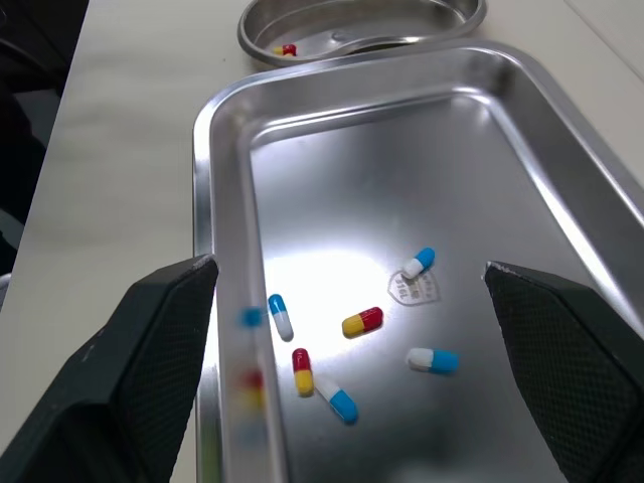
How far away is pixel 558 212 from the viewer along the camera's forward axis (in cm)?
20.8

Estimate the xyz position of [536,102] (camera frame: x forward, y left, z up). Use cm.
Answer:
(22.9, -13.0, 8.5)

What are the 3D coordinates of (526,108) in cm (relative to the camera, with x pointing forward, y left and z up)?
(23.4, -12.7, 8.3)

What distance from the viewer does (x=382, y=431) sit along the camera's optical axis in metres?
0.161

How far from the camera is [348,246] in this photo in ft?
0.677

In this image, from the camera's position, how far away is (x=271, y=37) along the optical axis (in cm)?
31.1

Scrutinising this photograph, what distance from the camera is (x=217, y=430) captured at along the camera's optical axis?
14.3 centimetres

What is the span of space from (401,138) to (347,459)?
18.1cm

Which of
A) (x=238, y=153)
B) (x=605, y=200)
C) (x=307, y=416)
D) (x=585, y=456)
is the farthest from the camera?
(x=238, y=153)

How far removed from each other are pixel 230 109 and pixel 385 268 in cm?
13.9

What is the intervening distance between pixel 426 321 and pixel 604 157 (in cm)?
12.7

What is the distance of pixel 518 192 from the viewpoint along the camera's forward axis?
216mm

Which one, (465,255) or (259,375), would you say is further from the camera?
(465,255)

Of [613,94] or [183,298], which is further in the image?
[613,94]

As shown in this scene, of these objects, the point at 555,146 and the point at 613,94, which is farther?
the point at 613,94

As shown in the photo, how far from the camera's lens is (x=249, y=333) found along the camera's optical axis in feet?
0.567

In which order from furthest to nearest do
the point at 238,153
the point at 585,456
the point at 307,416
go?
1. the point at 238,153
2. the point at 307,416
3. the point at 585,456

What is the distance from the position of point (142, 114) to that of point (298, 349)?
20.6 cm

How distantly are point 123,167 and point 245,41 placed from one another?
0.123m

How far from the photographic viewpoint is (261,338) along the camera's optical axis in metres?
0.175

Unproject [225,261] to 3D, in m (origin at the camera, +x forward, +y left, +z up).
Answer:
(0.187, 0.044, -0.008)

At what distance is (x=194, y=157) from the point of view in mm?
214

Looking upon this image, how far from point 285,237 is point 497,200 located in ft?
0.391
